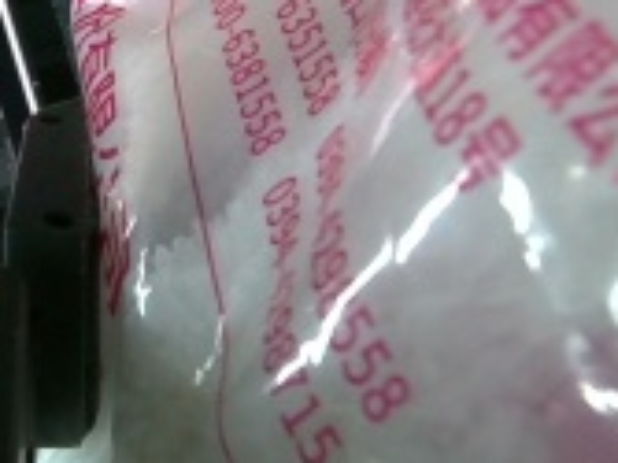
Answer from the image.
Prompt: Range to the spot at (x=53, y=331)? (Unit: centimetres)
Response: 8.6 cm or so.

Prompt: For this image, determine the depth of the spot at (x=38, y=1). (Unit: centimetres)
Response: Around 151.4 cm.

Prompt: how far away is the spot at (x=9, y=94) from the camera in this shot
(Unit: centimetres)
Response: Maybe 155.2 cm.

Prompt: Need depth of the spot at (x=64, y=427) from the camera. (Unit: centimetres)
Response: It's roughly 8.6 cm from the lens.

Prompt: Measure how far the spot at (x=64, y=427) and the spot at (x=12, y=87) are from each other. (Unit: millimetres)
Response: It comes to 1604 mm.

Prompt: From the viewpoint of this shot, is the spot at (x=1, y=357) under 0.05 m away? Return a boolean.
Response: False

